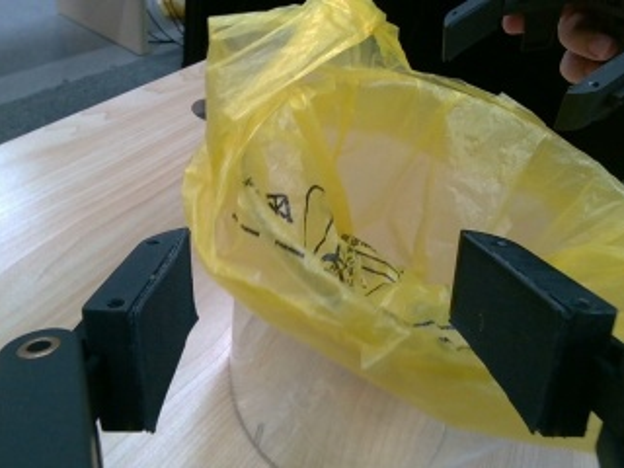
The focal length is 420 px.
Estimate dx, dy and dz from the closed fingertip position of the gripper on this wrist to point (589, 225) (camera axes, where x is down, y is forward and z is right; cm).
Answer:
(-1.0, 7.2, 11.3)

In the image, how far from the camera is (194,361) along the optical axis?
251 mm

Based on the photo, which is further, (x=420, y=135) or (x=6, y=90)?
(x=6, y=90)

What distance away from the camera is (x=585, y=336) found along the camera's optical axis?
0.068 meters

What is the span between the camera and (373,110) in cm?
21.1

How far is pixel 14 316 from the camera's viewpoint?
0.242 metres

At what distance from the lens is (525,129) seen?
8.11 inches

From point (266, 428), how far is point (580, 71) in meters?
0.285

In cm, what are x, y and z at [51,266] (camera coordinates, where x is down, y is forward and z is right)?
(2.2, 27.1, -17.5)

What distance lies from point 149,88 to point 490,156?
0.378 m

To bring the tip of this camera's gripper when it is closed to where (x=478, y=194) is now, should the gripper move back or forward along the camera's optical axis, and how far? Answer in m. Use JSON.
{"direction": "forward", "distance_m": 0.098}

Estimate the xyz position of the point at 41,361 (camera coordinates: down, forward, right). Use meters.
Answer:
(0.019, 0.059, -0.040)

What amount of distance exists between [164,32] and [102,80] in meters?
0.513

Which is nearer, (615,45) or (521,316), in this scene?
(521,316)

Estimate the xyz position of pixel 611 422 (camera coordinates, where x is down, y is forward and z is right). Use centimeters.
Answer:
(2.9, 6.7, 4.5)

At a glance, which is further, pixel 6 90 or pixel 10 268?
pixel 6 90

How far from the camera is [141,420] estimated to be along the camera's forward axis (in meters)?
0.069

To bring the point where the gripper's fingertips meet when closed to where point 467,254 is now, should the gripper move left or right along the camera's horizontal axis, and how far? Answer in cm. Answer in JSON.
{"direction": "right", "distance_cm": 3.1}

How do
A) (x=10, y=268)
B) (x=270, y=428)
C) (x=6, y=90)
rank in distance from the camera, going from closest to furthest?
(x=270, y=428), (x=10, y=268), (x=6, y=90)

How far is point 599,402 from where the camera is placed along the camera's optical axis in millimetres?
70

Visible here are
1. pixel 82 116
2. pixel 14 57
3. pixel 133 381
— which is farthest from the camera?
pixel 14 57

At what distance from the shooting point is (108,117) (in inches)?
15.64

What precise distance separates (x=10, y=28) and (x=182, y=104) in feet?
6.153

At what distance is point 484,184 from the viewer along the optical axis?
0.210 m

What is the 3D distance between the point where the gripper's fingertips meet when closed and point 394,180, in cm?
12.1

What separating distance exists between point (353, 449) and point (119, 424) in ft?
0.626

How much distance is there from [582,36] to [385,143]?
0.141 meters
